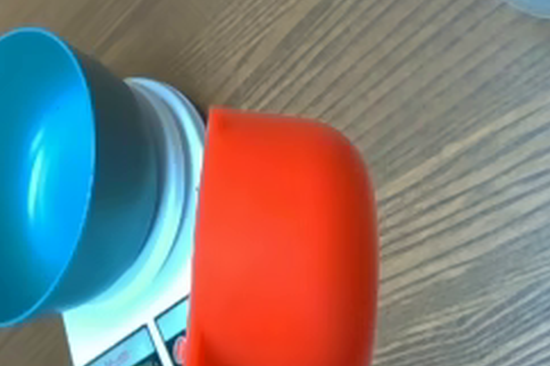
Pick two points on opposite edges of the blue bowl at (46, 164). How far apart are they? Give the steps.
Real size: about 15.2 cm
Opposite edges: (44, 30), (44, 312)
Size in pixels = 312 - 30 = 282 px
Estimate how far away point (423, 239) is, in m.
0.342
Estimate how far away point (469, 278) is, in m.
0.325
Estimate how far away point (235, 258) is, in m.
0.106
